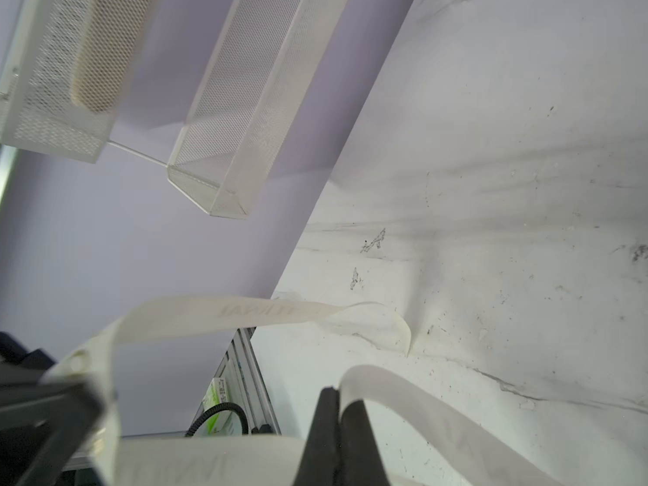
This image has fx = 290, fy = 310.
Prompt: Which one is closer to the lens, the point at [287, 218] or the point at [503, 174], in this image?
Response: the point at [503, 174]

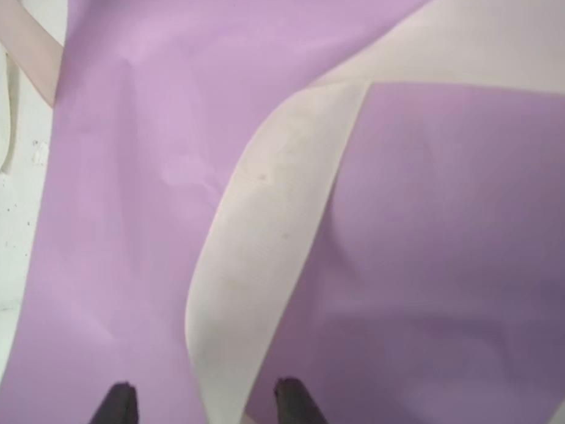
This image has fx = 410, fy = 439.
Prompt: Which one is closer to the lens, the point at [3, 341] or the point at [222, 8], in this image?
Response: the point at [222, 8]

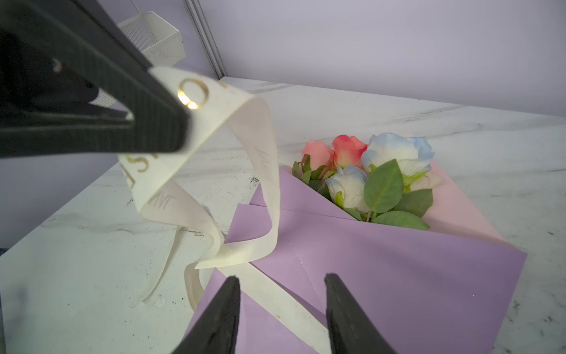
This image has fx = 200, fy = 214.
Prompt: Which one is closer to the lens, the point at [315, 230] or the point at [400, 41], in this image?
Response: the point at [315, 230]

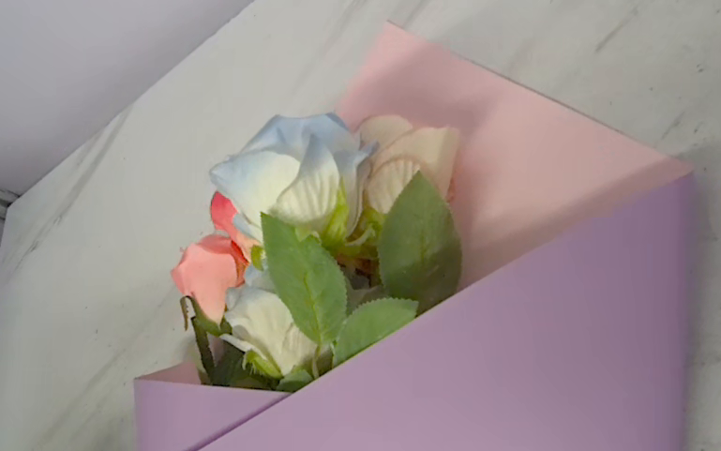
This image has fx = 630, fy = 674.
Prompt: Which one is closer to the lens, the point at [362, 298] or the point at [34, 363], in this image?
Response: the point at [362, 298]

